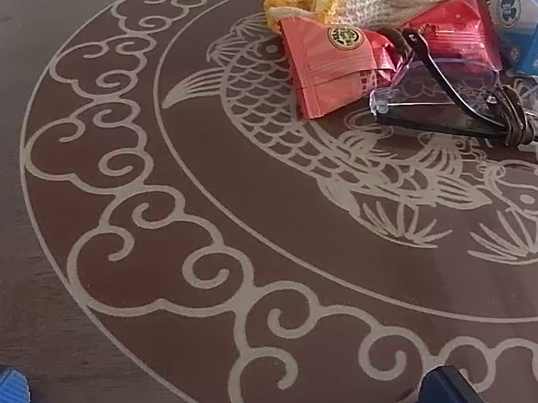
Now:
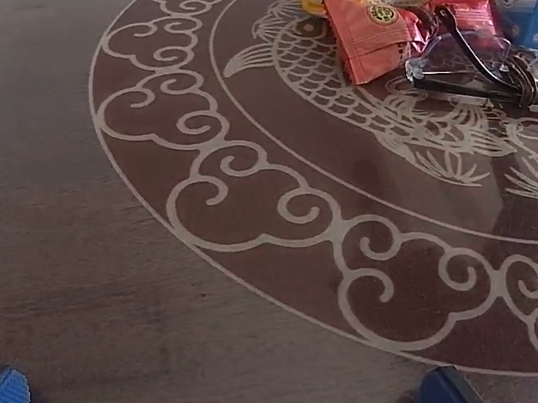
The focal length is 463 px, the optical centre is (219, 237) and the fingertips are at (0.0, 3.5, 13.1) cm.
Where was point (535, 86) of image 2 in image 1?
[525, 122]
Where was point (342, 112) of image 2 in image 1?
[284, 152]
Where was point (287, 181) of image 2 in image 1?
[201, 236]
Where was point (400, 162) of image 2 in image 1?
[340, 216]
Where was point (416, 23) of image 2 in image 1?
[385, 48]
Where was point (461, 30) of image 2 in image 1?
[438, 57]
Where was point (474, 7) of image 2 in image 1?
[461, 28]
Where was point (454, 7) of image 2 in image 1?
[436, 29]
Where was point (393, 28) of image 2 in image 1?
[356, 53]
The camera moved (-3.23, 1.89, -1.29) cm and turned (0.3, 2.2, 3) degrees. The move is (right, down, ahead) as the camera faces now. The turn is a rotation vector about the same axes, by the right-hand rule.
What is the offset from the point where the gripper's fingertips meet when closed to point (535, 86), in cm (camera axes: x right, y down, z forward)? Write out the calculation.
In image 1: (525, 122)
Lens distortion: too large to triangulate
Depth ≈ 16.7 cm
Right of the camera ≈ 14.4 cm
Down from the camera ≈ -6.9 cm
From the fingertips = (right, down, depth) - fingertips = (14.4, -6.9, 16.7) - (0.0, 3.5, 13.1) = (14.4, -10.4, 3.6) cm
If I closed now, would that point be between the fingertips? no
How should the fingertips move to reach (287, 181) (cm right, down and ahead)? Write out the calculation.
In image 1: (201, 236)
Lens distortion: small
Without the rotation = (201, 236) rotated by (-0.3, -2.2, -3) degrees = (183, 240)
Disparity in x = 183 - 287 = -104 px
Pixels from centre = 183 - 219 = -36 px
Depth = (focal length · move right - pixels from centre · move ahead) / disparity = (463 · (-3.23) - (-36) · (-1.29)) / (-104) = (-1495.49 - 46.44) / (-104) = -1541.93 / (-104) = 14.8 cm
Right of the camera = (x - centre x) · depth / focal length = (287 - 219) · 14.8 / 463 = 2.2 cm
Down from the camera = (y - centre y) · depth / focal length = (181 - 237) · 14.8 / 463 = -1.8 cm
From the fingertips = (right, down, depth) - fingertips = (2.2, -1.8, 14.8) - (0.0, 3.5, 13.1) = (2.2, -5.3, 1.7) cm
If I closed now, would that point be between the fingertips? no
